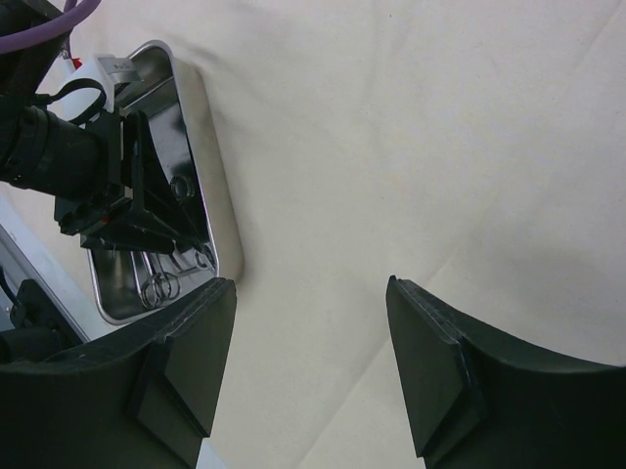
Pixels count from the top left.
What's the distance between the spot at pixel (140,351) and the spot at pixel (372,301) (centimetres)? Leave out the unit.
22.9
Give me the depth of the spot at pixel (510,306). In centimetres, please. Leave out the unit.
24.5
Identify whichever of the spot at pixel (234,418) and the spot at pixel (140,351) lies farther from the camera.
spot at pixel (234,418)
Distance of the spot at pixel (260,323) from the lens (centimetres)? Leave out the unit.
33.5
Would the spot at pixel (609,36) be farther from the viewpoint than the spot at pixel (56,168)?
no
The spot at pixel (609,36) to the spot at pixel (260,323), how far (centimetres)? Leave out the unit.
31.1
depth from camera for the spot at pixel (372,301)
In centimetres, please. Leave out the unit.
28.8
